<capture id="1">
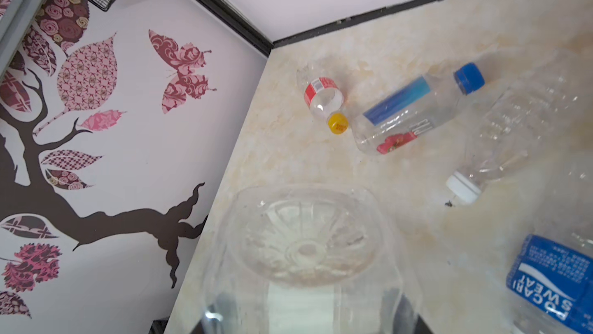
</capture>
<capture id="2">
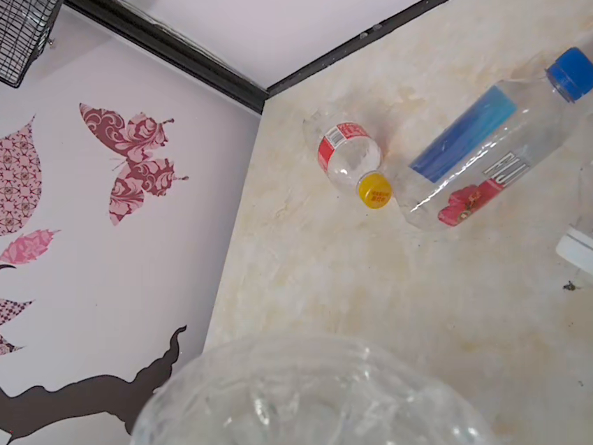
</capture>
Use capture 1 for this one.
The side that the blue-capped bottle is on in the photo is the right.
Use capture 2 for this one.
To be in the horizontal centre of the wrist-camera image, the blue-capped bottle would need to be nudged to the left.
